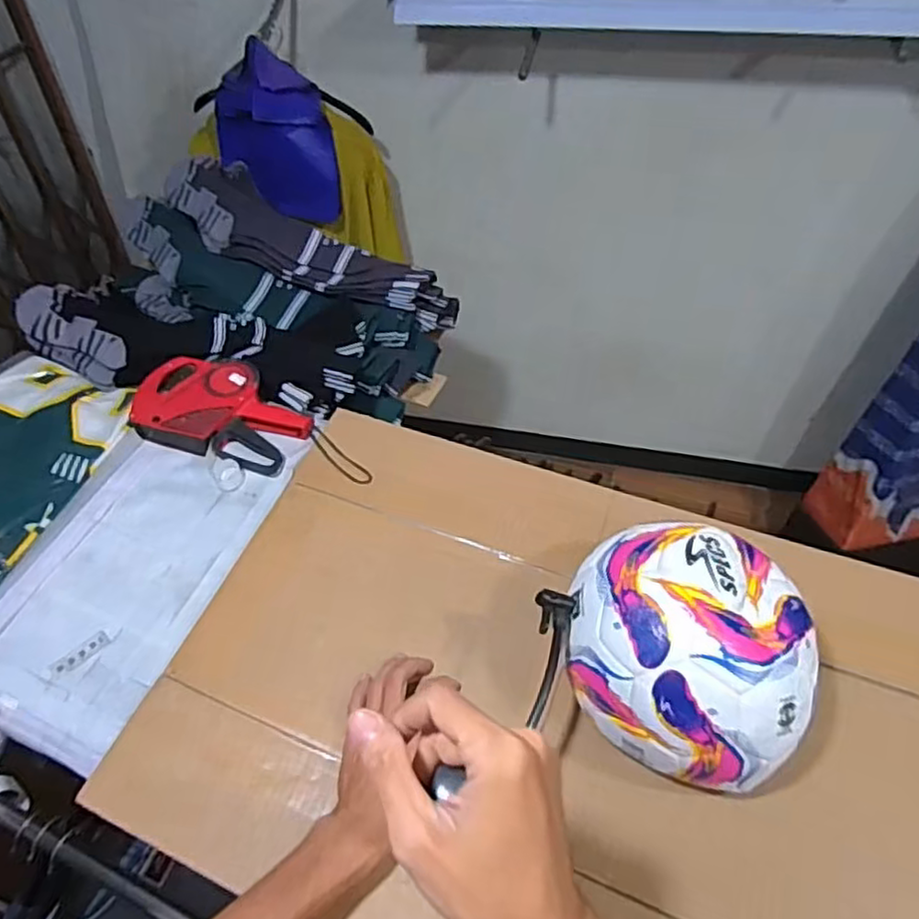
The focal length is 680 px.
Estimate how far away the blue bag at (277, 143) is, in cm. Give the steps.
Endpoints: (213, 94), (341, 201)
Actual span: about 34.6 cm
Span in pixels = sqrt((341 - 213)^2 + (201 - 94)^2) = 167 px
Depth = focal length * actual span / span in pixels = 680 * 34.6 / 167 = 140.9 cm
